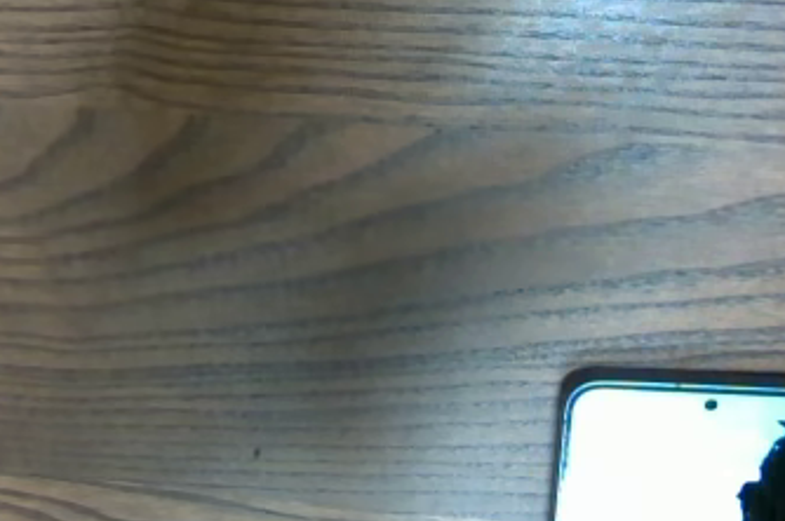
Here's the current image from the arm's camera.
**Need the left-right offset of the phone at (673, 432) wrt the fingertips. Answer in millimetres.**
93 mm right

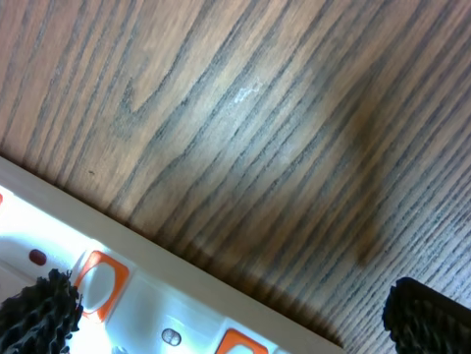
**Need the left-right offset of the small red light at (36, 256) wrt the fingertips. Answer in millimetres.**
71 mm left

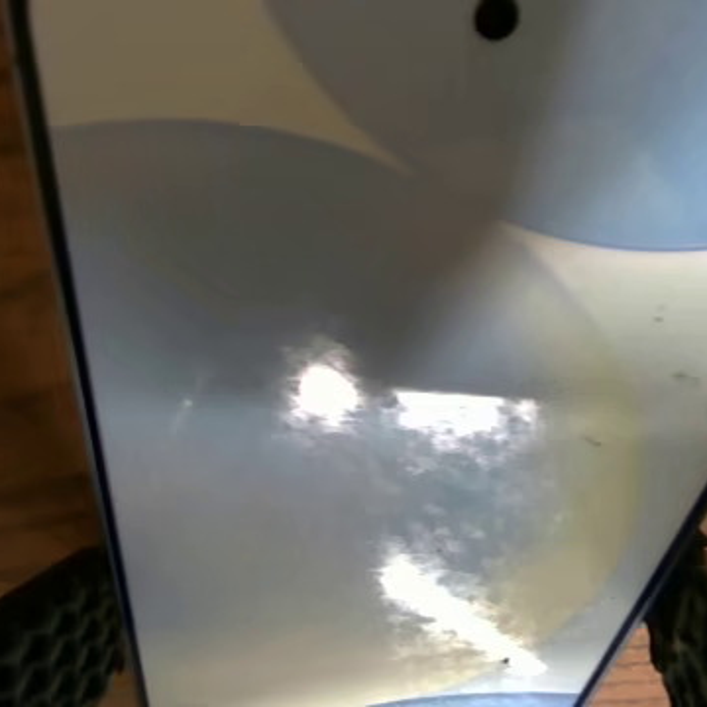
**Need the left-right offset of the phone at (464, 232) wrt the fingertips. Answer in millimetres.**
11 mm right

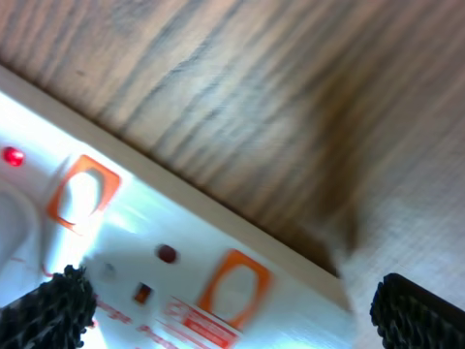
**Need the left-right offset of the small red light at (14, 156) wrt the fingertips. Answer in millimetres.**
67 mm left

